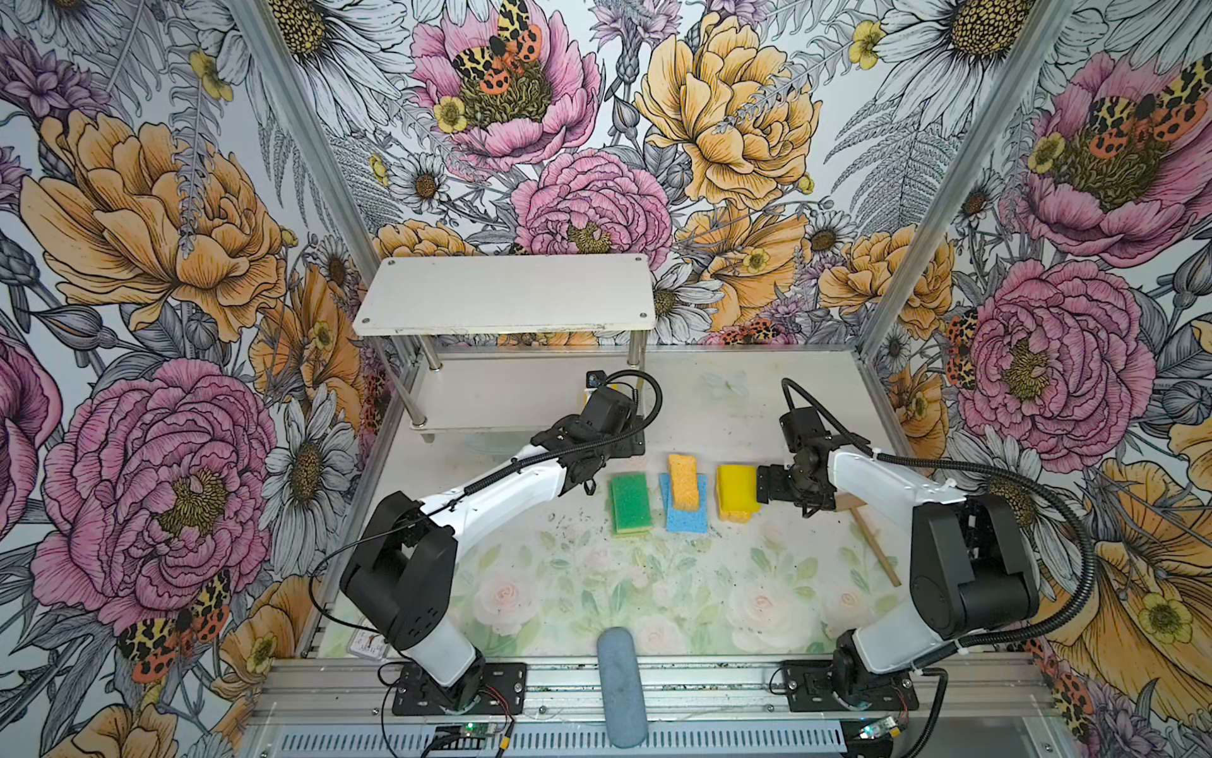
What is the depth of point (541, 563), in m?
0.884
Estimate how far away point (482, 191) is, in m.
0.970
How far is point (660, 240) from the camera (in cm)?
105.4
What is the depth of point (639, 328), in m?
0.817
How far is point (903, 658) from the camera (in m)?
0.583
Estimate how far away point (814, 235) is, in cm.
105.1
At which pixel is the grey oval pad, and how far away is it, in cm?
(617, 656), 75.7 cm
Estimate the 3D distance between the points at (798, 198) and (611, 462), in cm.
66.8
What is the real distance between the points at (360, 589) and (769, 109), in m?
0.957
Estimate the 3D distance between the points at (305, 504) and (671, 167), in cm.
93.0
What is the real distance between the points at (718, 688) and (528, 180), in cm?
97.5
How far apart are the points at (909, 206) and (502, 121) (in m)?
0.836
